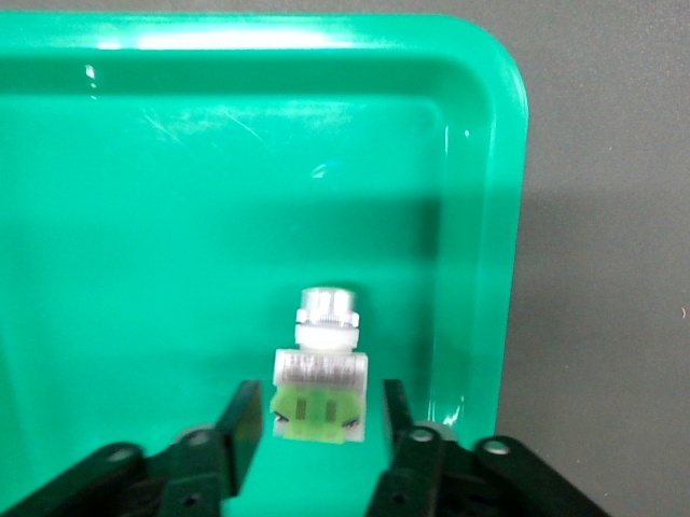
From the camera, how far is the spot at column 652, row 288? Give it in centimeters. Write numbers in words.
twenty centimetres
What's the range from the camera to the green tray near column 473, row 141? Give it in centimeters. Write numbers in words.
sixteen centimetres
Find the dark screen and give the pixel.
dark screen not found
